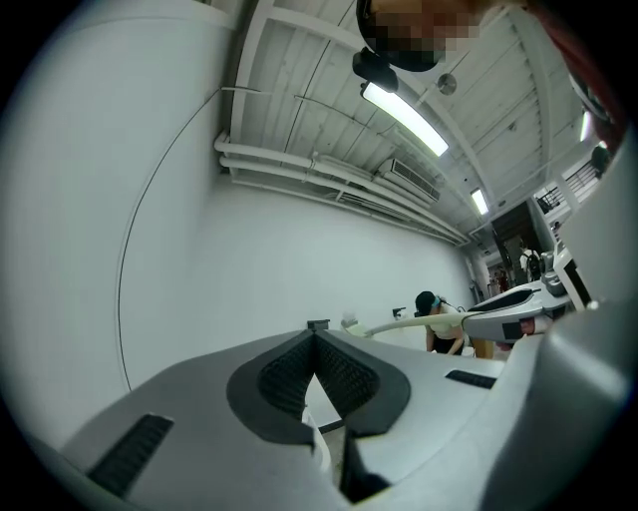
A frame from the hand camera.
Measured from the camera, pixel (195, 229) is 112.3 centimeters away.
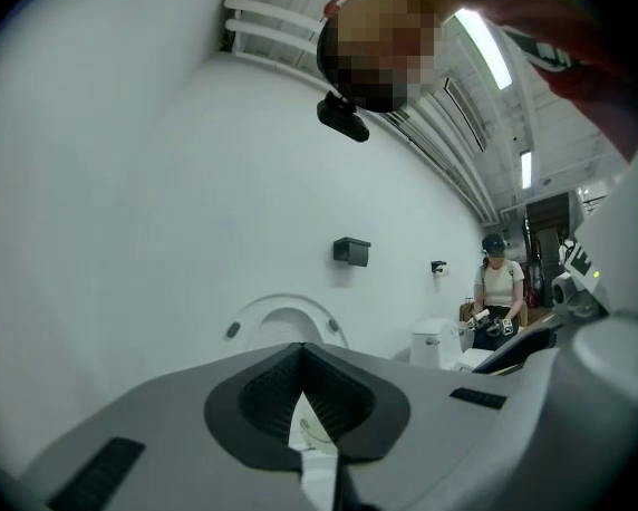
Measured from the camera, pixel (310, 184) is 88.3 centimeters away.
